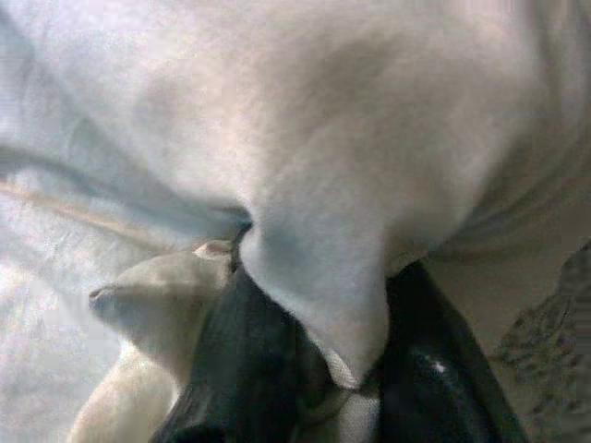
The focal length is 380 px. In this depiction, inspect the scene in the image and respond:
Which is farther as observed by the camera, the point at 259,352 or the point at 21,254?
the point at 21,254

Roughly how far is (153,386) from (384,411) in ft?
0.15

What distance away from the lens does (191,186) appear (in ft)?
0.24

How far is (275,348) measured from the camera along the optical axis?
0.06 metres

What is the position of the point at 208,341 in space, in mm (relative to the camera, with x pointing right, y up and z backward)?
(-14, -20, -61)

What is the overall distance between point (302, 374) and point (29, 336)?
0.258 ft

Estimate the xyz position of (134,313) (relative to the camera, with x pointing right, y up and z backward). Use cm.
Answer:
(-3.2, -1.9, -7.4)

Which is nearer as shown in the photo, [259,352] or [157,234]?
[259,352]

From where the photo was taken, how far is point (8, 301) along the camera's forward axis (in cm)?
9.4

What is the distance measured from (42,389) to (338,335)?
0.277 feet

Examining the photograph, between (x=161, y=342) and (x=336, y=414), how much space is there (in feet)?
0.12

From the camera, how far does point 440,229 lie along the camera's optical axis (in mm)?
60

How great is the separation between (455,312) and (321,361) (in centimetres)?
2.3

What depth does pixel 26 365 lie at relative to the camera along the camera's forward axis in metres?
0.10

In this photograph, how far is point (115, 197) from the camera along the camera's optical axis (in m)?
0.09

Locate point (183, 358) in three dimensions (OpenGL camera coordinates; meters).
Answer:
(-0.022, -0.027, -0.072)

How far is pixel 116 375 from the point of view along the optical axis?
0.08 metres

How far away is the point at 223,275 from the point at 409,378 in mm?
43

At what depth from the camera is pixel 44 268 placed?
0.10 m

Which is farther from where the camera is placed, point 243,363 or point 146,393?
point 146,393

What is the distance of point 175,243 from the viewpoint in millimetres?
95
